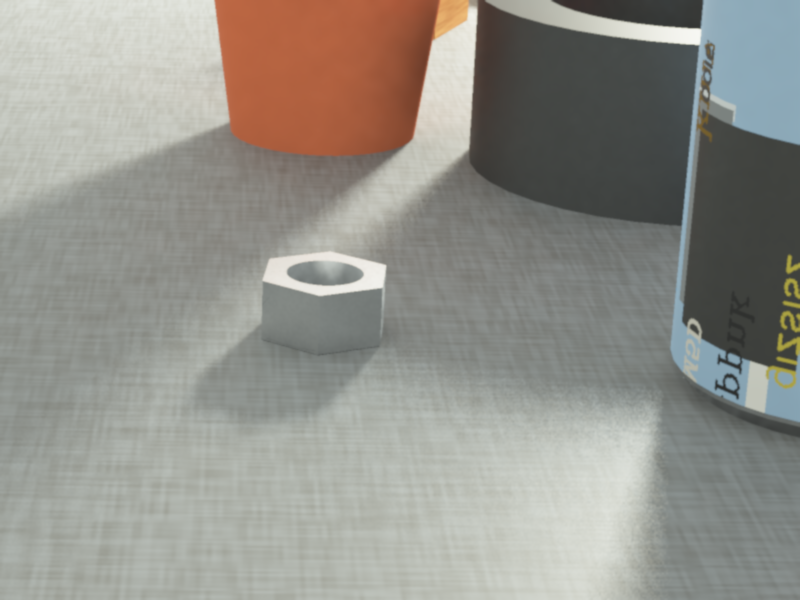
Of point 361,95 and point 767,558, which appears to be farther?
point 361,95

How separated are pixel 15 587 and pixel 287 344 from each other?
4.69 inches

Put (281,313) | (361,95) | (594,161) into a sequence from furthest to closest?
(361,95), (594,161), (281,313)

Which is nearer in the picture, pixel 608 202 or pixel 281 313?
pixel 281 313

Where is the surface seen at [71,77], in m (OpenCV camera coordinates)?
(-0.105, -0.071, 0.658)

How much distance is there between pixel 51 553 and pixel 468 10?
1.545 ft

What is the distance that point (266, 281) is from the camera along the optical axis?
44.0 cm

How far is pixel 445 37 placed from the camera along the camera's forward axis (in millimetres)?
738

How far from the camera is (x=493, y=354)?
0.44 metres

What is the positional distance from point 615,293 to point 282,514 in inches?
5.70

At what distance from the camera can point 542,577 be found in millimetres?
347

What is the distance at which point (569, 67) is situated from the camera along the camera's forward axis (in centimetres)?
53.4

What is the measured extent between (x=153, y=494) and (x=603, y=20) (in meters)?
0.23

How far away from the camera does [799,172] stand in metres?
0.39

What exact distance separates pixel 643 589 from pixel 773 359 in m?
0.07

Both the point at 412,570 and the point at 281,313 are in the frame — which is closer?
the point at 412,570

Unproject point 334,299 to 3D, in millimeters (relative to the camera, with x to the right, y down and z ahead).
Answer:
(-14, 0, 435)

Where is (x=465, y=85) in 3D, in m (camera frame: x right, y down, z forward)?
(0.021, -0.070, 0.671)

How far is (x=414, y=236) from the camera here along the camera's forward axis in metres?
0.52

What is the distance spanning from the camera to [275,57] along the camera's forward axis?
0.57 metres

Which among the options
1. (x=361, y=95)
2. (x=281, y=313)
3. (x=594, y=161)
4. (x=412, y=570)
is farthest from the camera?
(x=361, y=95)

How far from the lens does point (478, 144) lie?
573 mm
